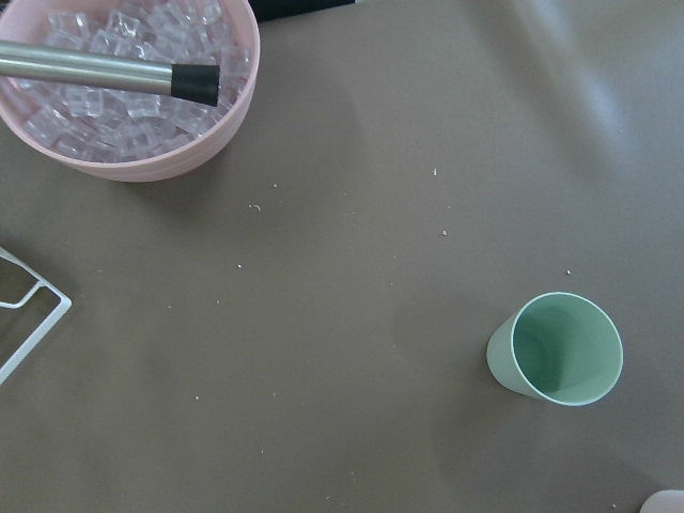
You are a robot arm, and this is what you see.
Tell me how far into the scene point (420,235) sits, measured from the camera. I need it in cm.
34.7 centimetres.

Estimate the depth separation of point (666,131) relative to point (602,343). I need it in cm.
8.6 centimetres.

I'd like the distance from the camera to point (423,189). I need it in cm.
35.4 centimetres.

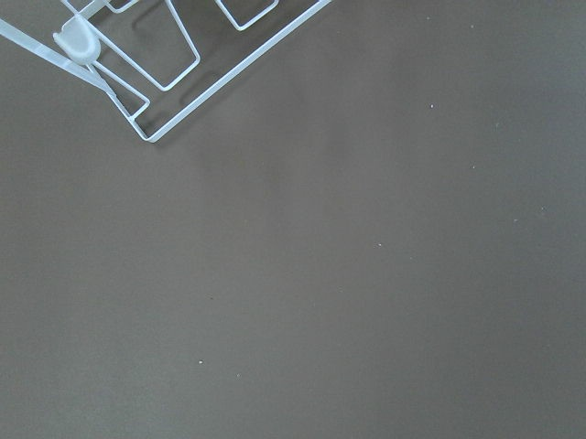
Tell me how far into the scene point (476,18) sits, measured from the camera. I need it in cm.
37.3 centimetres.

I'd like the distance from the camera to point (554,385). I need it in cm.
38.5 centimetres.

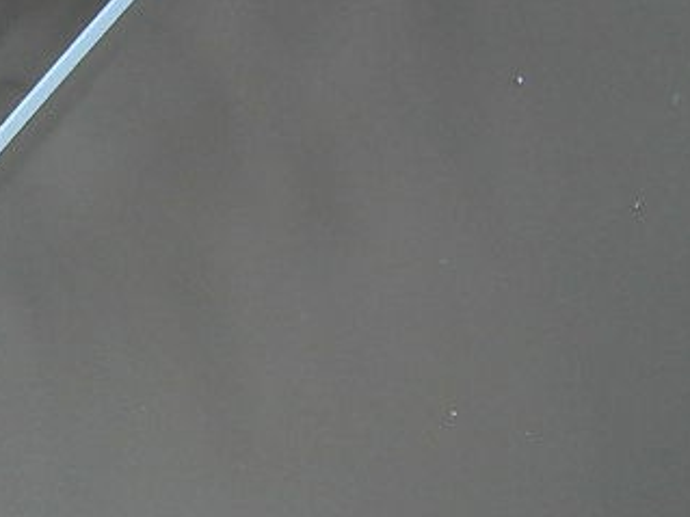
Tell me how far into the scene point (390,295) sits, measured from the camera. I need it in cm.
39.8 centimetres.

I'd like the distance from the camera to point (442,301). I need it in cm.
39.8 centimetres.

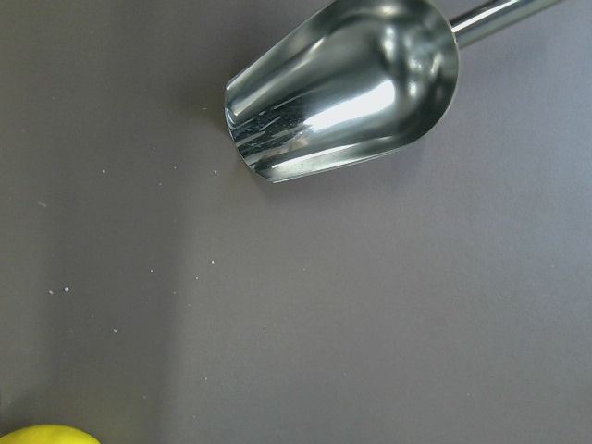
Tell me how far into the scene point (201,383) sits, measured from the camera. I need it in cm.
31.5 centimetres.

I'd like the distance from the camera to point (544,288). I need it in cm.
32.5 centimetres.

